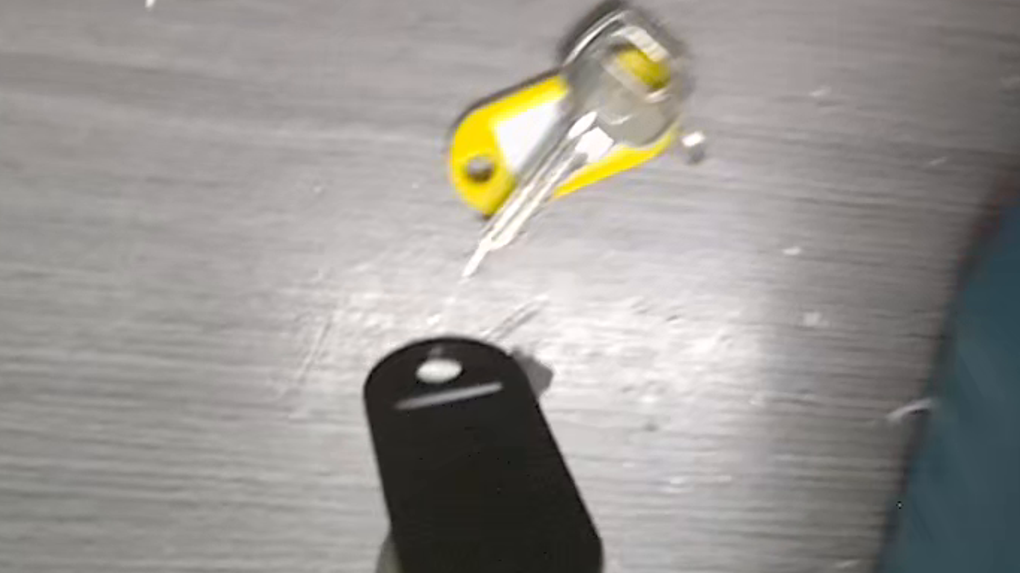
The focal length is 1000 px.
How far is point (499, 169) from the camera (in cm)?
20.5
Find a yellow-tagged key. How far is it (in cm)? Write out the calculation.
Pixel: (575, 124)
Edges: (456, 190), (681, 49)
Size in pixels = √((681 - 456)² + (190 - 49)²) = 266 px
True size ≈ 5.2 cm
Depth = focal length × true size / size in pixels = 1000 × 5.2 / 266 = 19.5 cm
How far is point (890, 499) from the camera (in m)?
0.245
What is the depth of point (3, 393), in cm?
21.5
